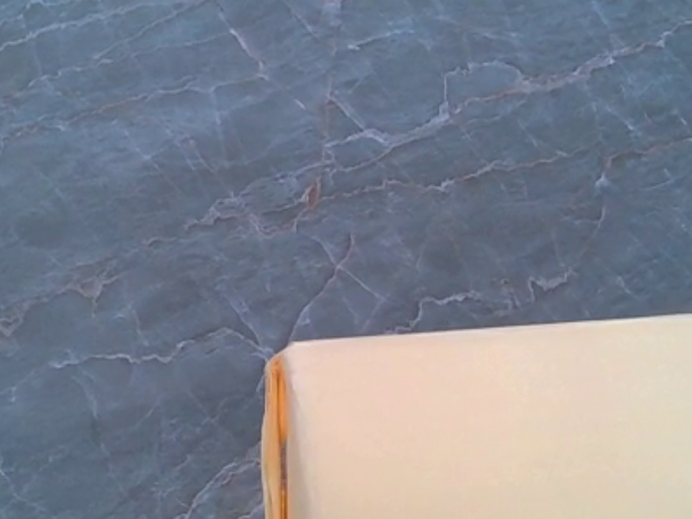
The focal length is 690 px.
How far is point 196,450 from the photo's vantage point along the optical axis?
0.167m

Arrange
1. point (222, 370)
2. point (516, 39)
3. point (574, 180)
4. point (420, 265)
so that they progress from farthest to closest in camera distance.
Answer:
1. point (516, 39)
2. point (574, 180)
3. point (420, 265)
4. point (222, 370)

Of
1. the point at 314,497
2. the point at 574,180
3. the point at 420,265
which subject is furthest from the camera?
the point at 574,180

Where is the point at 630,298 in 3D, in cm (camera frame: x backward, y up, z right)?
(-21.3, -1.2, 8.5)

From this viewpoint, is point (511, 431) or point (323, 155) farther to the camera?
point (323, 155)

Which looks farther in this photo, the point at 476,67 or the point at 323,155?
the point at 476,67

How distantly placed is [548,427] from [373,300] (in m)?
0.128

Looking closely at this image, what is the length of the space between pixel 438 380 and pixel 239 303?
0.397 ft

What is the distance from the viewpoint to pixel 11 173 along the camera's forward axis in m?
0.191

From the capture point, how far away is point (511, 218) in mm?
218

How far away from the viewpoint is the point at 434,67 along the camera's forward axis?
0.785 ft

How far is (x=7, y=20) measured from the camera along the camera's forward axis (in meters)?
0.215

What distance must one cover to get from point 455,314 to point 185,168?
90 mm

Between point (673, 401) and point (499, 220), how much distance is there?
0.484 ft

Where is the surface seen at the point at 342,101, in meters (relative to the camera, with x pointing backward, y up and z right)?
(-0.225, 0.050, -0.002)

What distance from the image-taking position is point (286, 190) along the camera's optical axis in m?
0.206

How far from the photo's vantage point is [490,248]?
212 millimetres

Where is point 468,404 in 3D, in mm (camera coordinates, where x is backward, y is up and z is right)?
(-70, -15, 12)

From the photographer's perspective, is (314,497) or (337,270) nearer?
(314,497)

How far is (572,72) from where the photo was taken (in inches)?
9.85

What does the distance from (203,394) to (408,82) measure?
12.4 cm

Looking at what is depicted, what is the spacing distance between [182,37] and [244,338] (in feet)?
0.345

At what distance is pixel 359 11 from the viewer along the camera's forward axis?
0.244 metres
